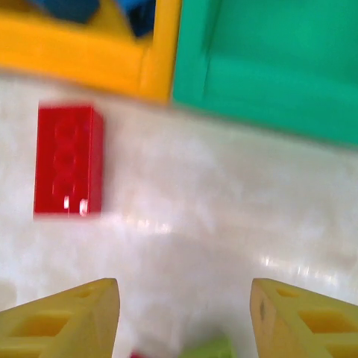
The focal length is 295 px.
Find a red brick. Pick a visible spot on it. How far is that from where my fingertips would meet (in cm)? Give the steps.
Where the fingertips would meet: at (185, 293), depth ≈ 9.3 cm
Red brick: at (68, 158), depth ≈ 16.2 cm
Ahead = object depth - fingertip depth = 16.2 - 9.3 = 6.9 cm
Right of the fingertips ≈ -6.4 cm
Down from the fingertips ≈ -4.8 cm
Straight-line distance = √(ahead² + right² + down²) = √(6.9² + (-6.4)² + (-4.8)²) = 10.6 cm
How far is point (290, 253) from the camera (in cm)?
17.3
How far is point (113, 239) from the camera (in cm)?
17.9
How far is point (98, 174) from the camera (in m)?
0.172
